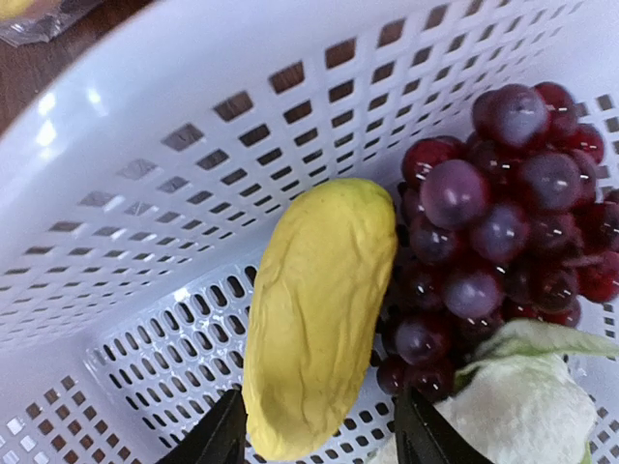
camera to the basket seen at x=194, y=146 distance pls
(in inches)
Approx. 2 inches.

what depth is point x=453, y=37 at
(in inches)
Approx. 2 inches.

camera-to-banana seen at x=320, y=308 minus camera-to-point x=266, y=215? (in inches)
Approx. -1 inch.

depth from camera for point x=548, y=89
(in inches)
Approx. 3 inches.

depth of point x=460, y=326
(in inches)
Approx. 4 inches.

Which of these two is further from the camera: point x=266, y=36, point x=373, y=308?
Point x=373, y=308.

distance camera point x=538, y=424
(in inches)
Approx. 3 inches.

